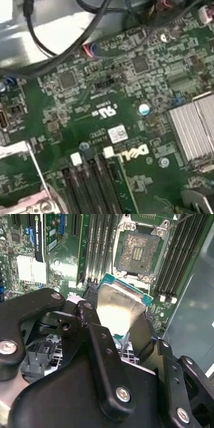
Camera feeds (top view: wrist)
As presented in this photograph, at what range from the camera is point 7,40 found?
324 mm

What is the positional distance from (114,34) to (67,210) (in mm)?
144

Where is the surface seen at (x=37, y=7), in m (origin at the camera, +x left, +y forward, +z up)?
(0.059, 0.331, 0.083)

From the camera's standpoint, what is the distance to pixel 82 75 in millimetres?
314

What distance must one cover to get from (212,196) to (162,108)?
91 mm

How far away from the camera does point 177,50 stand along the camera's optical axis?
1.065ft

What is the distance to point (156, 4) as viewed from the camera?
318mm

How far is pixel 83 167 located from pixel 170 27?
131 mm

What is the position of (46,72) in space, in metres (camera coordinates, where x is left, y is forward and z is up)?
(0.048, 0.310, 0.027)

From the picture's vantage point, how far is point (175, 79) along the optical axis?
1.055 feet

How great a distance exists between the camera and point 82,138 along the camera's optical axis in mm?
307

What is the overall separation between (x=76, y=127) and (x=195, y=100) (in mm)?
95

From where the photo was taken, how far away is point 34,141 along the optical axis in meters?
0.303

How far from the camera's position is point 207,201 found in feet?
0.807

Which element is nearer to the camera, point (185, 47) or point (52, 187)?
point (52, 187)

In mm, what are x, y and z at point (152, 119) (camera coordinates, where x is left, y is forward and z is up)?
(-35, 313, -10)

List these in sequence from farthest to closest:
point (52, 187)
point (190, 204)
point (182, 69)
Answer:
1. point (182, 69)
2. point (52, 187)
3. point (190, 204)

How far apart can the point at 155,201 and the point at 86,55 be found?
0.126m

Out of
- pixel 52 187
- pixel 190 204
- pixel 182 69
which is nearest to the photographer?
pixel 190 204

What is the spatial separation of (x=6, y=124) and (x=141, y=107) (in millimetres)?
104

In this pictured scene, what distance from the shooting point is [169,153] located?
0.314m

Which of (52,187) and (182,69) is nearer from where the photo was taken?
(52,187)
